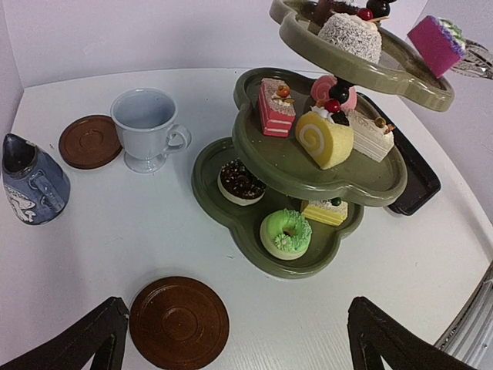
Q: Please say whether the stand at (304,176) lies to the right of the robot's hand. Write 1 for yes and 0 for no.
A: 1
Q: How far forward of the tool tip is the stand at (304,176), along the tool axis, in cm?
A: 15.9cm.
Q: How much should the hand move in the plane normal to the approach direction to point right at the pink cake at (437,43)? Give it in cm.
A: Right: 17.0cm; up: 12.7cm.
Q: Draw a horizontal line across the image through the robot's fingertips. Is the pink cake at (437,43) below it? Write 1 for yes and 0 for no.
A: 0.
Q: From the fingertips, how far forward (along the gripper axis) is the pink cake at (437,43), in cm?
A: 13.2cm.
